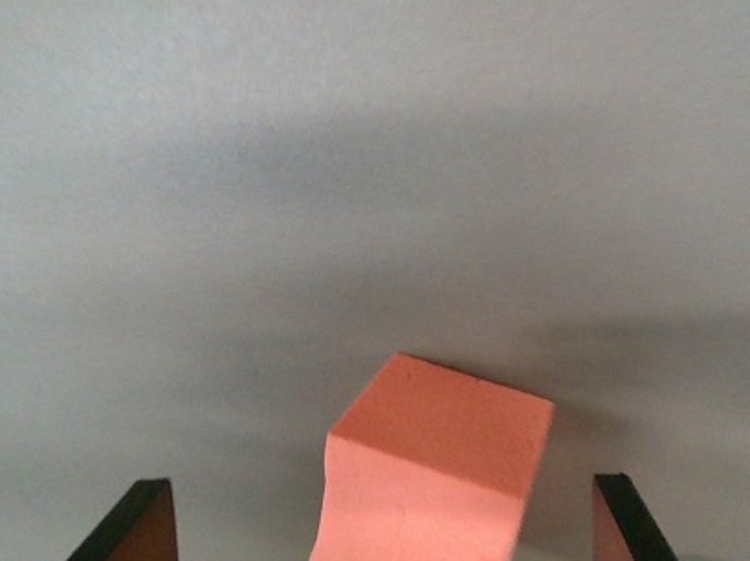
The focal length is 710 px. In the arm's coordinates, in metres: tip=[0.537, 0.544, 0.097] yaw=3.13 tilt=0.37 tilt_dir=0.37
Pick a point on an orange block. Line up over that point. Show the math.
Orange block: at (428, 521)
Going straight down, the gripper lands at: (496, 324)
Error right in the picture ~ -0.001 m
Error up in the picture ~ -0.031 m
Picture right, in the arm's axes = (cos(yaw), sin(yaw)) = (cos(3.13), sin(3.13)) = (-1.000, 0.012)
Picture up, in the arm's axes = (-sin(yaw), cos(yaw)) = (-0.012, -1.000)
Move = error right * picture right + error up * picture up = -0.001 * (-1.000, 0.012) + (-0.031) * (-0.012, -1.000) = (0.001, 0.031) m
Goal = tip + move = (0.537, 0.544) + (0.001, 0.031) = (0.538, 0.575) m
Distance to move = sqrt(0.001**2 + 0.031**2) = 0.031 m
Lined up before moving (within 0.02 m)? 0.031 >= 0.02, so no
